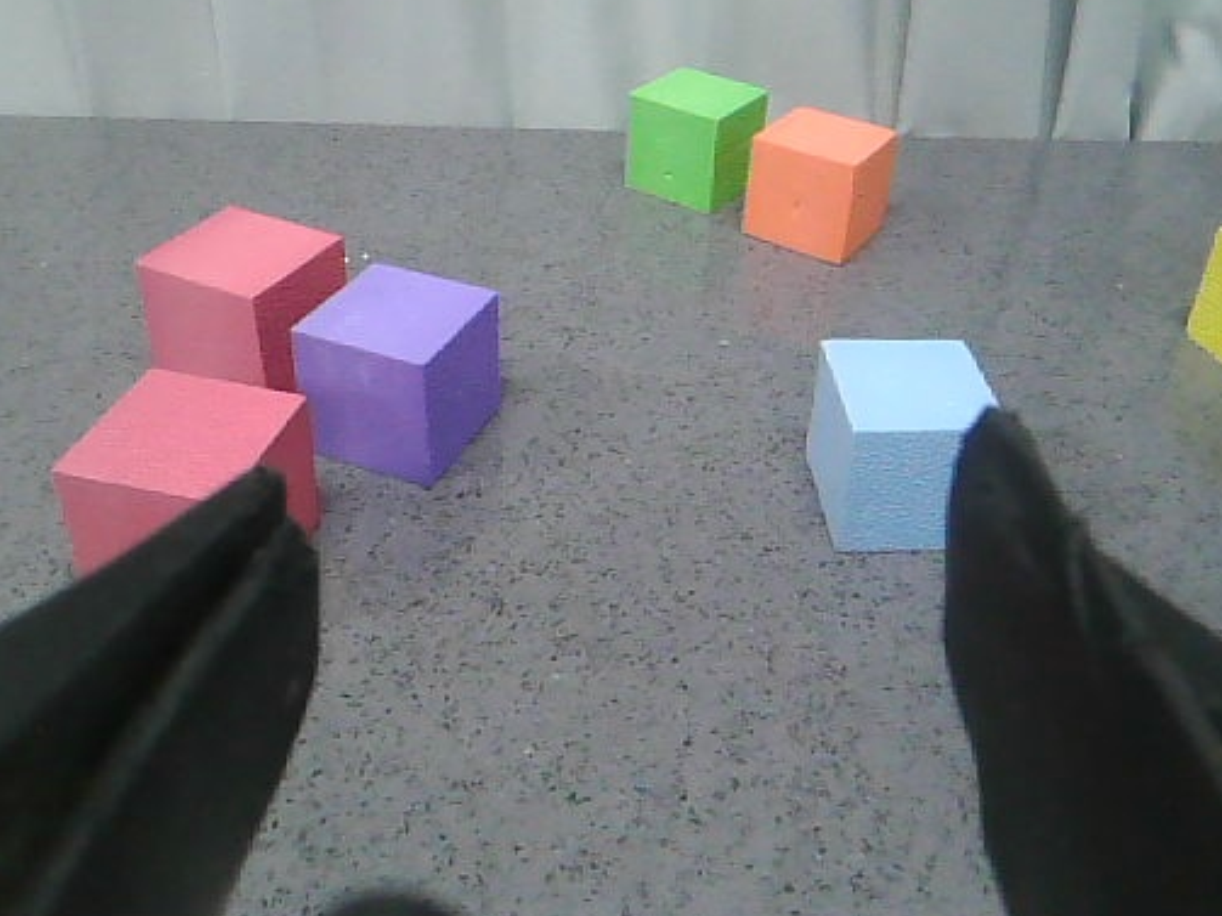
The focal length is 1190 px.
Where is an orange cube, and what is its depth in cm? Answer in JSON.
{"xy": [819, 181], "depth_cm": 63.3}
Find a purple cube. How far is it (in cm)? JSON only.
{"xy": [399, 351], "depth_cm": 45.5}
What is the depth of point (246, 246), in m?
0.516
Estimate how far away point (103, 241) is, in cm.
63.8
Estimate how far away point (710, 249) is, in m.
0.662
